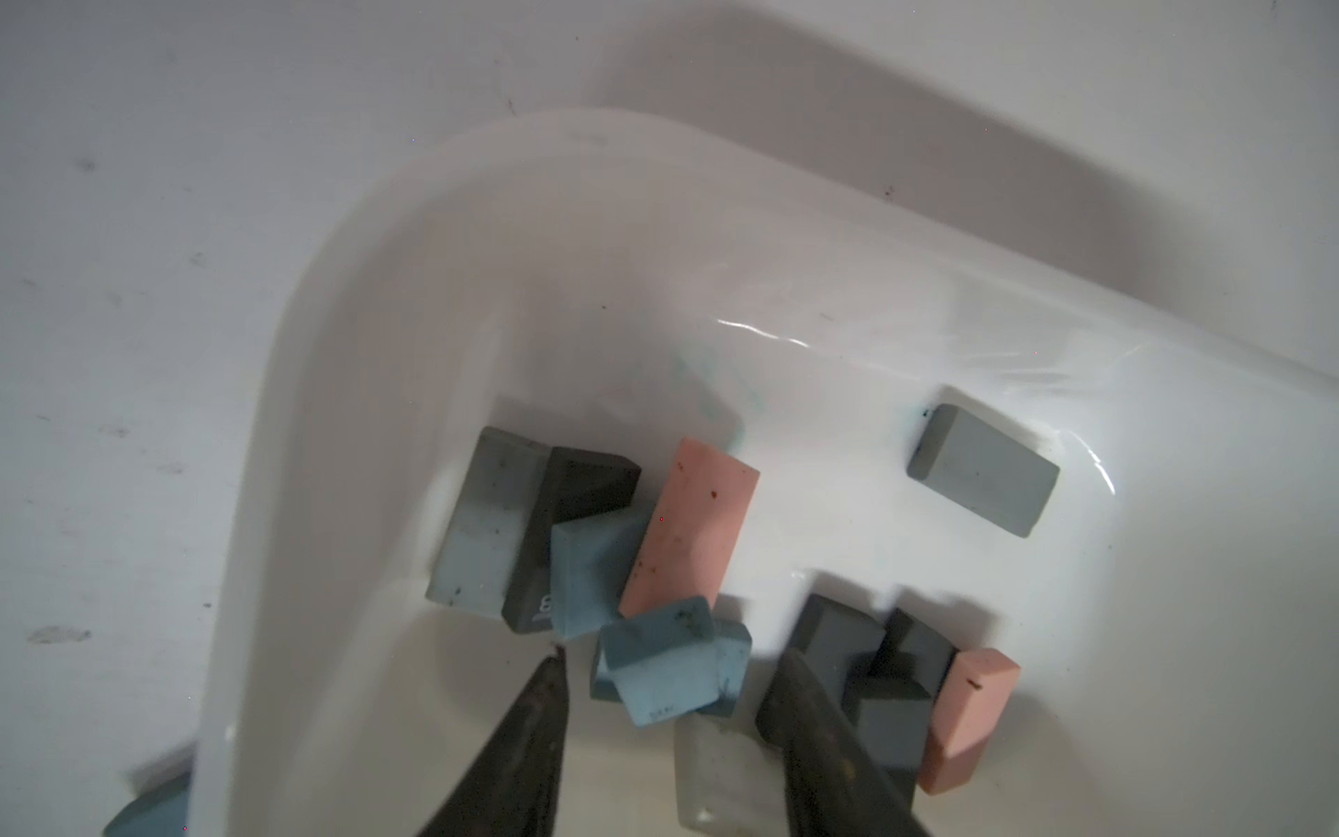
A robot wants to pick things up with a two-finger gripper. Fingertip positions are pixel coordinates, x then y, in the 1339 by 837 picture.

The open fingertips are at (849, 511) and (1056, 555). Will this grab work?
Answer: No

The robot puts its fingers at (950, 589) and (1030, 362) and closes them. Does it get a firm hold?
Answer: No

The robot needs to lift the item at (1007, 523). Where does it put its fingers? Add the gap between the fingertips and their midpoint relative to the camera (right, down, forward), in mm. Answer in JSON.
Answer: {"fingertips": [[945, 540], [1013, 402]], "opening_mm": 48, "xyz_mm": [102, 19, 154]}

